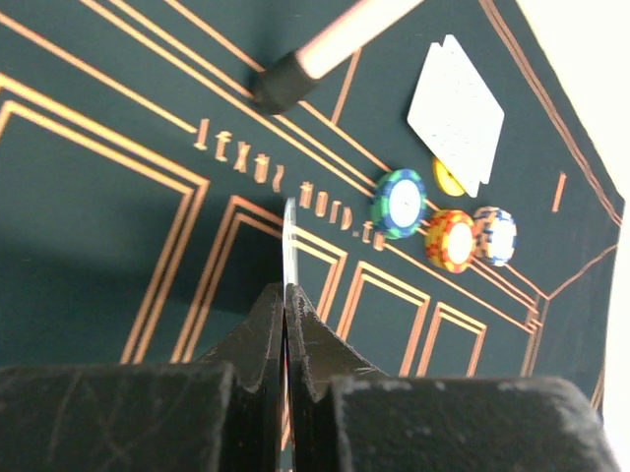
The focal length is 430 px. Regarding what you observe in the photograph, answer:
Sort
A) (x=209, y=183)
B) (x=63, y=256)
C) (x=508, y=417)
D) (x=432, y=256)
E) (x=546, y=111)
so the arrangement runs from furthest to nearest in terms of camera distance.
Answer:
(x=546, y=111) → (x=432, y=256) → (x=209, y=183) → (x=63, y=256) → (x=508, y=417)

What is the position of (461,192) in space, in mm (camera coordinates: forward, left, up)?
(302, -100, 30)

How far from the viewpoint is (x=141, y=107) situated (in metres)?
0.15

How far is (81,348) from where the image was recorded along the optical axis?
14.5 cm

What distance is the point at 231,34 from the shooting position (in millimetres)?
175

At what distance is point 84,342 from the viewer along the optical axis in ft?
0.48

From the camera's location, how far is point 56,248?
13.7 cm

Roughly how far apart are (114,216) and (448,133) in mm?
217

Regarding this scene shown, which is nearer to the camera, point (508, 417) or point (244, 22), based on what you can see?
point (508, 417)

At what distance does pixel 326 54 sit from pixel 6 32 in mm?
107

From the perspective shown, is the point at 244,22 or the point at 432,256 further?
the point at 432,256

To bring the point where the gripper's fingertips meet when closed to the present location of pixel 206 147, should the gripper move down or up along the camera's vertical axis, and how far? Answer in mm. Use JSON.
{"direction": "up", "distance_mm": 64}

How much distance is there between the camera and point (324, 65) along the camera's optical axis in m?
0.17

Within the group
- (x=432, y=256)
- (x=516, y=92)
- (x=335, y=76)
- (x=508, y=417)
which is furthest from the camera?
(x=516, y=92)

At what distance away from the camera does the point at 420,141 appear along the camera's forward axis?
0.27m

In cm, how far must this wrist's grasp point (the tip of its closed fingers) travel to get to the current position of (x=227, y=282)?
4.7

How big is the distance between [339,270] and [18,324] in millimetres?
148

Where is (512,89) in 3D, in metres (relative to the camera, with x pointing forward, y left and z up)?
(0.351, -0.157, 0.117)

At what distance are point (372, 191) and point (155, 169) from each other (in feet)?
0.42

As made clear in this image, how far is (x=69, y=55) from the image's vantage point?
5.31 inches

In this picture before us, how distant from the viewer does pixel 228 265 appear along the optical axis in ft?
0.60

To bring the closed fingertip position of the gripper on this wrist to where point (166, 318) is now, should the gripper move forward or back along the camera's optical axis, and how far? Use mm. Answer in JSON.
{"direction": "forward", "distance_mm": 19}

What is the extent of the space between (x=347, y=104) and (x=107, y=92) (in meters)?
0.12

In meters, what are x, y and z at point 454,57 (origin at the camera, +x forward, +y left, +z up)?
(0.288, -0.091, 0.118)

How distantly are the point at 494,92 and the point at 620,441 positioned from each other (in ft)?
1.62

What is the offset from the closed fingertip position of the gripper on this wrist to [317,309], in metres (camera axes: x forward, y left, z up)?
(0.076, -0.012, -0.010)
